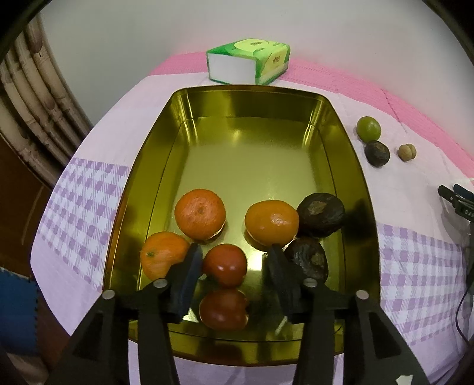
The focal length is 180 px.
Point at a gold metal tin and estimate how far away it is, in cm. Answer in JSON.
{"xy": [350, 166], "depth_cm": 13.2}
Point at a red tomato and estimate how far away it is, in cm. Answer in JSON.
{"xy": [224, 264], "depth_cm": 11.2}
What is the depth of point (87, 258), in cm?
13.8
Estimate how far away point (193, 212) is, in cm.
12.5
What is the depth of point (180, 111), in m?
0.192
